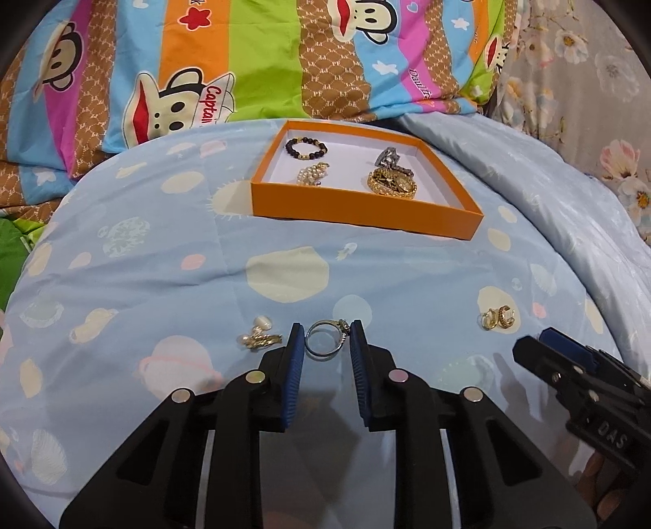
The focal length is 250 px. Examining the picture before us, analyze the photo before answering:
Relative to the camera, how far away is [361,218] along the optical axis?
201 mm

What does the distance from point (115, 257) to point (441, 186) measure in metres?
0.349

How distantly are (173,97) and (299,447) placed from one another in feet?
1.642

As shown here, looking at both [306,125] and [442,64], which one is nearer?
[306,125]

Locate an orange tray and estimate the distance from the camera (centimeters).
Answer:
(358, 212), 19.8 centimeters

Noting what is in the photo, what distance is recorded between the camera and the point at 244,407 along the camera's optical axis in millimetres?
60

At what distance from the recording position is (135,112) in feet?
0.909

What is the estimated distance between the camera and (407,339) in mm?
140

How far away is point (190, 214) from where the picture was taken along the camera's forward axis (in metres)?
0.195

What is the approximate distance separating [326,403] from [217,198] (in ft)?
0.648

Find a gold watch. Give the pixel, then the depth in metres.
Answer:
(392,183), 0.254 metres

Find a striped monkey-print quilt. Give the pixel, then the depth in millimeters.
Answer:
(244, 61), 334 millimeters

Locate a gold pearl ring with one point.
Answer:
[258, 336]

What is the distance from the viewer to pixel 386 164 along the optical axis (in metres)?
0.297

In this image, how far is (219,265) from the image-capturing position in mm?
162

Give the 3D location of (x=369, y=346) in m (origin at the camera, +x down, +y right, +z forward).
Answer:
(0.034, 0.018, 0.097)

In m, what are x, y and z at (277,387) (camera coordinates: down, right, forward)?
(0.039, -0.015, 0.072)

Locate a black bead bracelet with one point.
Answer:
(305, 147)

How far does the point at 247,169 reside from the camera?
0.843 feet

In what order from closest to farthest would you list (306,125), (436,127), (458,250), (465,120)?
1. (458,250)
2. (306,125)
3. (436,127)
4. (465,120)

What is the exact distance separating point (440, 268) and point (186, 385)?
0.192 m

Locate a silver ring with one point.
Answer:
(326,341)

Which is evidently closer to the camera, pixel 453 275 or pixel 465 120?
pixel 453 275
